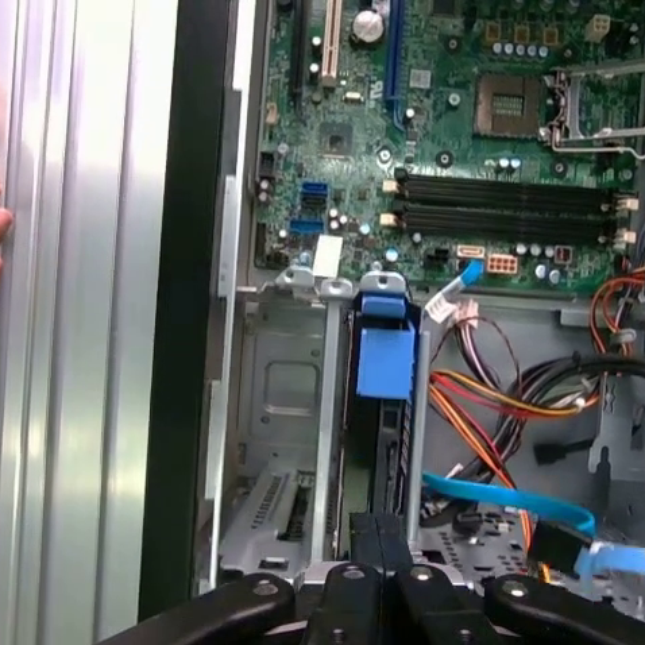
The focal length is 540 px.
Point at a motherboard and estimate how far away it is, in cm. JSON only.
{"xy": [412, 161], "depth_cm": 34.4}
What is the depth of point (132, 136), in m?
0.37
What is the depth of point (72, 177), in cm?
36.6
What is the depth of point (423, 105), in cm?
34.5
